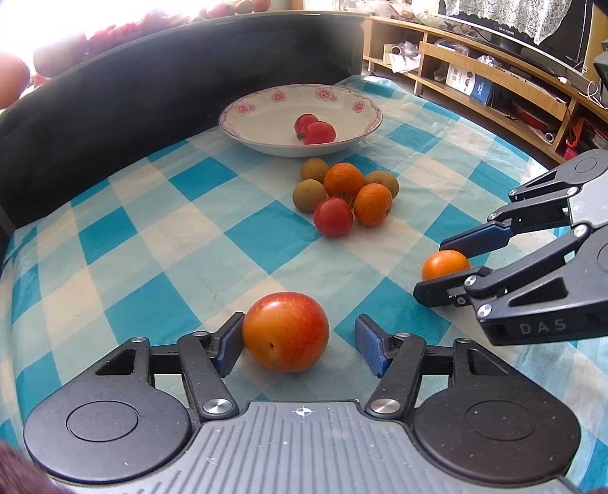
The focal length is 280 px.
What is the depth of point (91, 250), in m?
0.202
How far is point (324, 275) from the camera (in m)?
0.192
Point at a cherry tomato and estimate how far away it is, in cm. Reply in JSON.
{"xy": [333, 218], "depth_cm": 20.1}
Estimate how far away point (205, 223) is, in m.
0.224
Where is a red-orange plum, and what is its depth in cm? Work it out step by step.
Pixel: (285, 333)
Opposite edges: (241, 332), (329, 332)
Span in pixels = 329 - 241 = 88 px
Actual span: about 4.2 cm
Depth = focal length * actual span / span in pixels = 280 * 4.2 / 88 = 13.4 cm
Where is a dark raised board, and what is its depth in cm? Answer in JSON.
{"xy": [152, 84], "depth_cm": 25.9}
